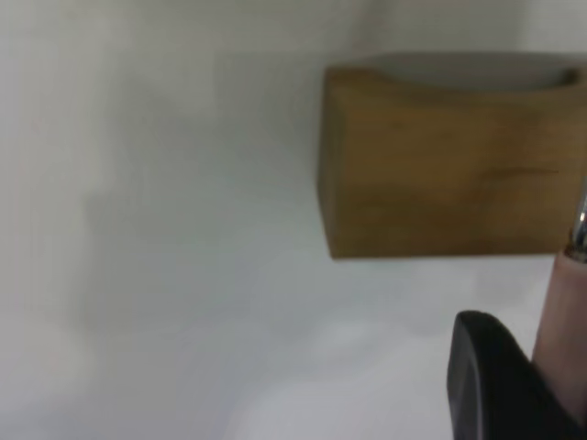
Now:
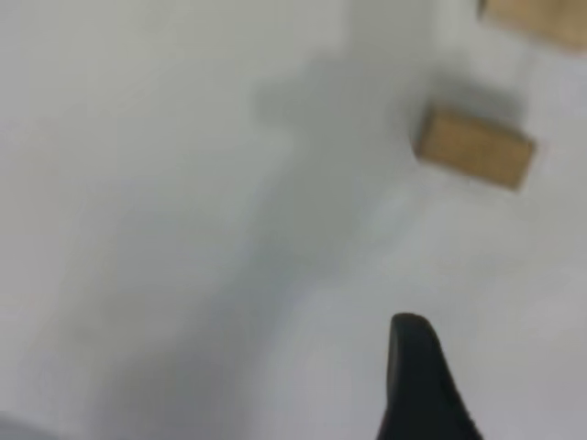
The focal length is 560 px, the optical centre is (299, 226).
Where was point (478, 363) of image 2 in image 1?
out of view
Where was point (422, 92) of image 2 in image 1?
[269, 24]
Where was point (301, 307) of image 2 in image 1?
out of view
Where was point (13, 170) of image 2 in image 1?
out of view
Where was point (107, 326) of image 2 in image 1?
out of view
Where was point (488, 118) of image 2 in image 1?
[477, 44]
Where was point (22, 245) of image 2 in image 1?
out of view
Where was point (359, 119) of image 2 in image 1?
[127, 150]
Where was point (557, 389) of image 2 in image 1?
out of view
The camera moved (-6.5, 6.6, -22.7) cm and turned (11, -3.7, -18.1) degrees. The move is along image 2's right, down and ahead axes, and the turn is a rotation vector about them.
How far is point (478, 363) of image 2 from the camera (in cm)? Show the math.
In image 1: out of view, so can't triangulate
Estimated depth ~ 40.4 cm
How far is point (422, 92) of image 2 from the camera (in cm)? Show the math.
In image 1: (269, 24)
Lens distortion: small
Without the rotation = (269, 24) rotated by (-11, 3.7, 18.1) degrees = (350, 143)
Parallax in x = 350 - 422 = -72 px
Pixels from centre = 350 - 299 = 51 px
Depth = (focal length * move right - pixels from centre * move ahead) / parallax = (560 * (-6.5) - 51 * (-22.7)) / (-72) = (-3640 - (-1157.7)) / (-72) = -2482.3 / (-72) = 34.5 cm
